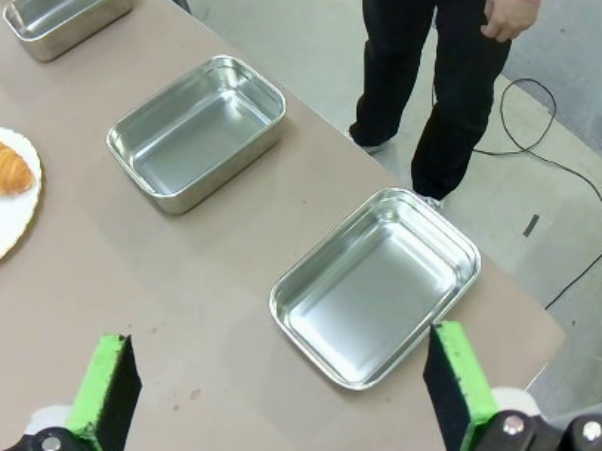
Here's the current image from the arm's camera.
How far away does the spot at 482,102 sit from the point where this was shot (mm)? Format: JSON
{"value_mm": 1154}
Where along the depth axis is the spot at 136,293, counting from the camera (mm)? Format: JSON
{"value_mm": 531}
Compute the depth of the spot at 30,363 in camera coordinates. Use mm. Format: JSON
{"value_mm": 494}
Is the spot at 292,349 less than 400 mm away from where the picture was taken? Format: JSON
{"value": false}
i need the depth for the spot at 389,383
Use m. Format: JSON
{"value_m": 0.490}
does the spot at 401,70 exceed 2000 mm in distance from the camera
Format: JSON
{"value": false}
